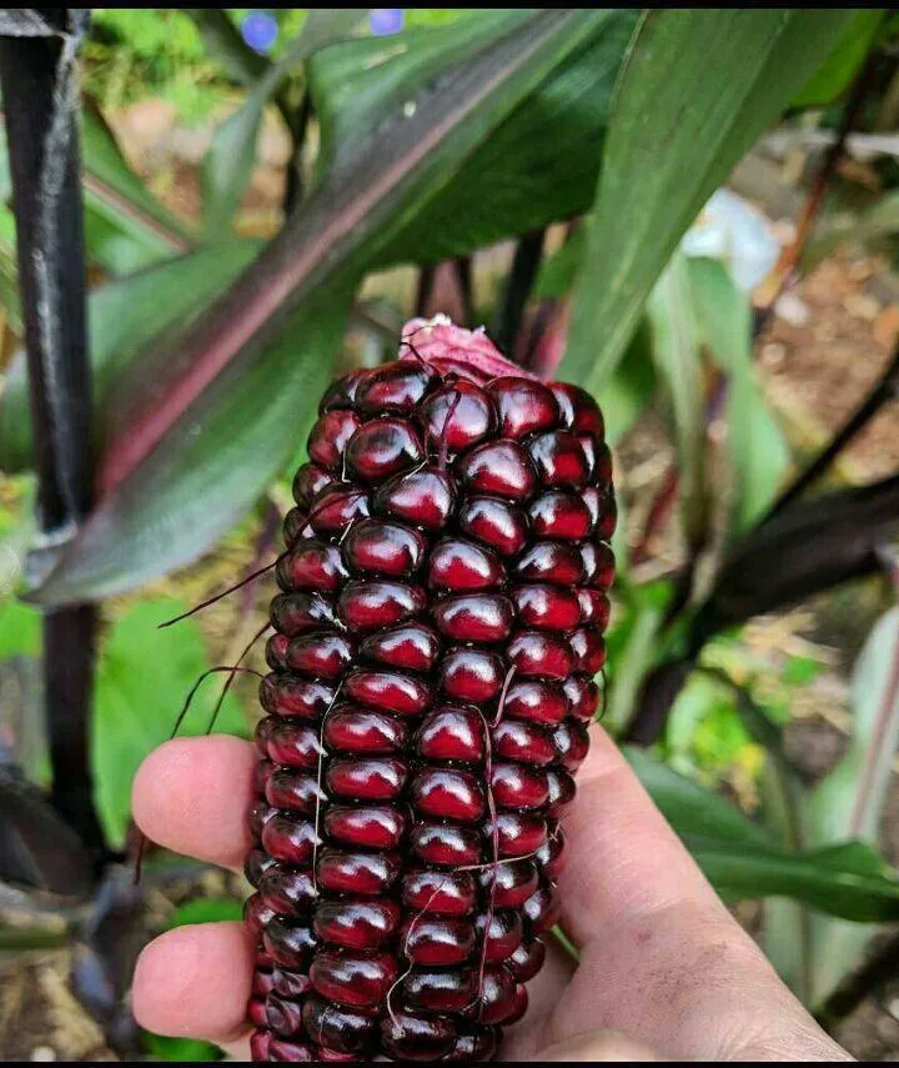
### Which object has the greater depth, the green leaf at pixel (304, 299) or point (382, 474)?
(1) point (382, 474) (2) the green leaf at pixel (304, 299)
2

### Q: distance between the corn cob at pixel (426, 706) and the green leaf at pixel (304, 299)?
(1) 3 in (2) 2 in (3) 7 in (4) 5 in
1

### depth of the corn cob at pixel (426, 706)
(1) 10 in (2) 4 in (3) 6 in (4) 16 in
1

